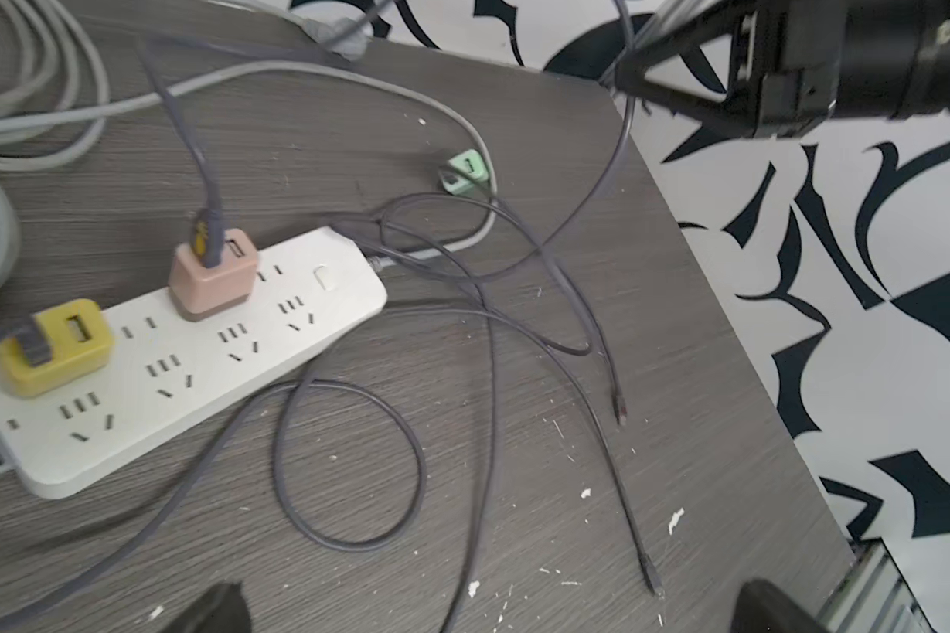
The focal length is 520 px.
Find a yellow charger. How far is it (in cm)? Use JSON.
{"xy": [55, 348], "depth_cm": 23.2}
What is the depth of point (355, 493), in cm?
35.3
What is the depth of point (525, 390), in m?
0.475
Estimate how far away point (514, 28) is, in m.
0.685
